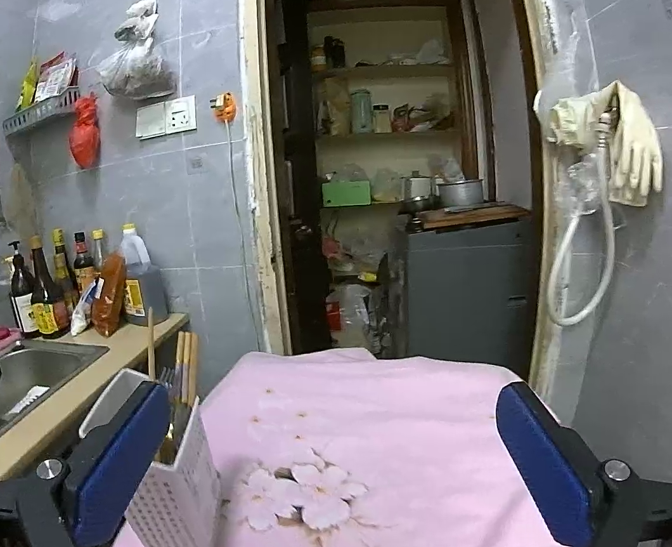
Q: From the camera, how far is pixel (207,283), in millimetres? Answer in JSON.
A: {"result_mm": 945}
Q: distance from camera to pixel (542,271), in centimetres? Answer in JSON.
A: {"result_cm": 88.9}
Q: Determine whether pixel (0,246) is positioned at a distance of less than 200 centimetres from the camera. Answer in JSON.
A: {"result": true}
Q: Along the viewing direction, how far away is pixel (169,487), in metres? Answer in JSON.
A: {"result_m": 0.255}
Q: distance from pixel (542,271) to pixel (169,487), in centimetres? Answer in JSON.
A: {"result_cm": 92.5}
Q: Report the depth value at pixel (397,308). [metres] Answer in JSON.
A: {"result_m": 1.539}
